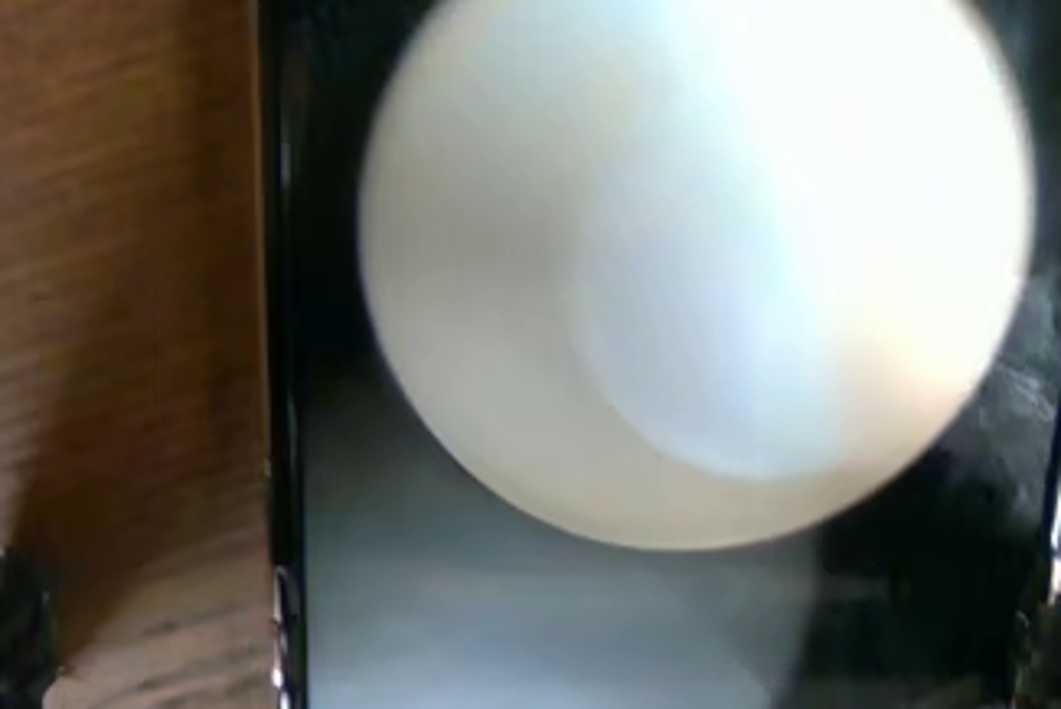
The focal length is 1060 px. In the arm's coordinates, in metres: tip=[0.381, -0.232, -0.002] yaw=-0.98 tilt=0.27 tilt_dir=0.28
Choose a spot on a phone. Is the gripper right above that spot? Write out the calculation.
Phone: at (556, 691)
Spot straight below the gripper: (552, 633)
Gap right in the image ≈ 0.001 m
Gap up in the image ≈ -0.006 m
Image right, in the arm's axes = (cos(yaw), sin(yaw)) = (cos(-0.98), sin(-0.98)) = (0.557, -0.830)
Image up, in the arm's axes = (-sin(yaw), cos(yaw)) = (0.830, 0.557)
Move = gap right × image right + gap up × image up = 0.001 × (0.557, -0.830) + (-0.006) × (0.830, 0.557) = (-0.004, -0.004) m
Goal = tip + move = (0.381, -0.232) + (-0.004, -0.004) = (0.377, -0.236) m
Distance to move = √((-0.004)² + (-0.004)²) = 0.006 m
Lined up (within 0.02 m)? 0.006 < 0.02, so yes
